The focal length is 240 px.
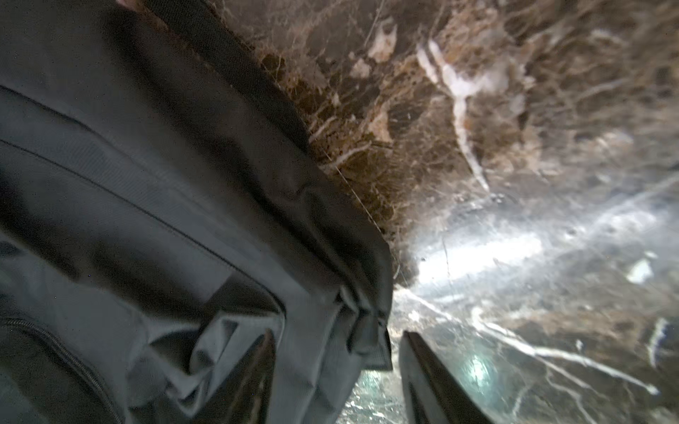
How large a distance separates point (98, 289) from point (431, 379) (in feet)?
0.608

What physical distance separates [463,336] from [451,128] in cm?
13.0

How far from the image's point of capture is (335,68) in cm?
12.9

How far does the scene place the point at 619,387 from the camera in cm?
12.8

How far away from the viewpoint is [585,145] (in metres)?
0.095

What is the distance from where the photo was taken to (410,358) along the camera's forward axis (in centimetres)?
8.4

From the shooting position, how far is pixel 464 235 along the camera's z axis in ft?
0.436

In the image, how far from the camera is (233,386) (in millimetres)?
66

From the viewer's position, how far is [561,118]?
3.77 inches

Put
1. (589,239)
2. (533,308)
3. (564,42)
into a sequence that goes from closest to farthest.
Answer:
(564,42), (589,239), (533,308)

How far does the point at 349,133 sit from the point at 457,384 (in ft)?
0.386

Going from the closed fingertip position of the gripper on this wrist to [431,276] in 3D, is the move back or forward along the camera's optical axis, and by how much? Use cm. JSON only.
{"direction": "forward", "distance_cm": 5.9}

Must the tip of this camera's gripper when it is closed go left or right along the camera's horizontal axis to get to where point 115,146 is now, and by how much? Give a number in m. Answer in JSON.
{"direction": "left", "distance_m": 0.100}

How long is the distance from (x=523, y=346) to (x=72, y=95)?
26.0 cm

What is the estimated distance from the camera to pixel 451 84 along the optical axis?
4.25 inches

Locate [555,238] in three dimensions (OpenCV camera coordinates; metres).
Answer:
(0.104, 0.012, 0.113)

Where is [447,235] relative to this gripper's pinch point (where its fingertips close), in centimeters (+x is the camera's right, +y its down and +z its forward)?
(6.3, -3.8, 4.2)

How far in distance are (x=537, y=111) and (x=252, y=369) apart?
139mm

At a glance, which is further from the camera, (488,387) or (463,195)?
(488,387)

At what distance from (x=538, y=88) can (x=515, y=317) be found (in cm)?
11.5

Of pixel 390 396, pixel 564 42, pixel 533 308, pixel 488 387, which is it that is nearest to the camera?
pixel 564 42

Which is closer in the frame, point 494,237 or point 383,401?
point 494,237

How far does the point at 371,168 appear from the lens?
5.61 inches

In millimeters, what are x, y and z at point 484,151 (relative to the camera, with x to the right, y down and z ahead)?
(70, -26, 112)

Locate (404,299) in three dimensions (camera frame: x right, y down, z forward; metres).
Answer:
(0.048, 0.060, 0.172)

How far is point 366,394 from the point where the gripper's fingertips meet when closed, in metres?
0.204
